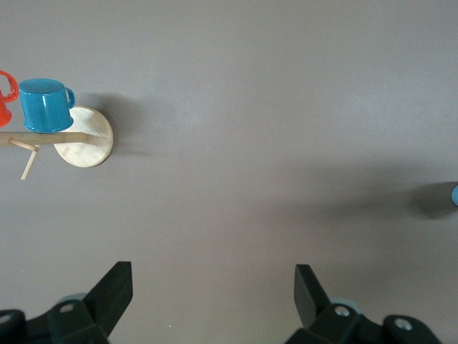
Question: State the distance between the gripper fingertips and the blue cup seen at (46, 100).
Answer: roughly 43.4 cm

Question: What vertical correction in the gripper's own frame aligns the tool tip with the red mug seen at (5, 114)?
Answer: up: 12.3 cm

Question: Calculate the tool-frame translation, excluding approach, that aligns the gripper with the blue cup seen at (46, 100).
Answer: left: 28.4 cm, up: 15.6 cm

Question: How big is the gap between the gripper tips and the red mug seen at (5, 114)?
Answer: roughly 36.8 cm

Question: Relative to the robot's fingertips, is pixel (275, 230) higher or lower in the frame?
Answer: higher

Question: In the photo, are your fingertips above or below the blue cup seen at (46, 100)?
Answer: below

